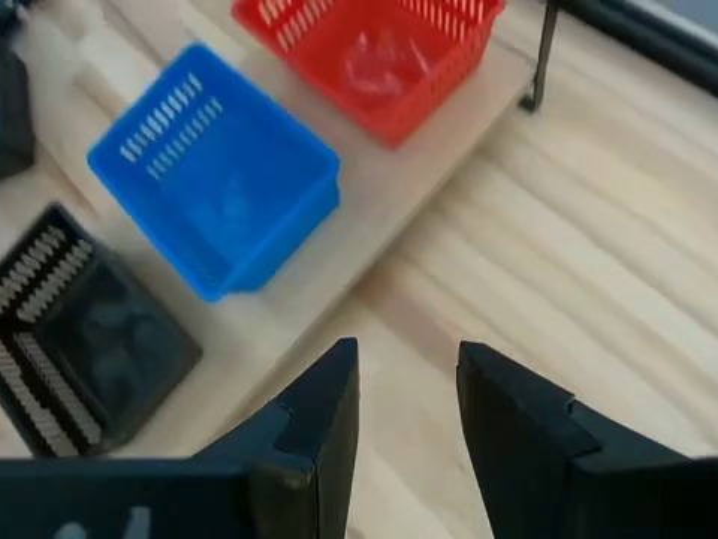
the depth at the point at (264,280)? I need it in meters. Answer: 0.330
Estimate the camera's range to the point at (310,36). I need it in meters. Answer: 0.384
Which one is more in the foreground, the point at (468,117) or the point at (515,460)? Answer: point at (515,460)
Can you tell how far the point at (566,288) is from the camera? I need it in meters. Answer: 0.331
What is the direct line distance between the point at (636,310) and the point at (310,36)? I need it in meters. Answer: 0.314
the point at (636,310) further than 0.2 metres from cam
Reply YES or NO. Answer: YES
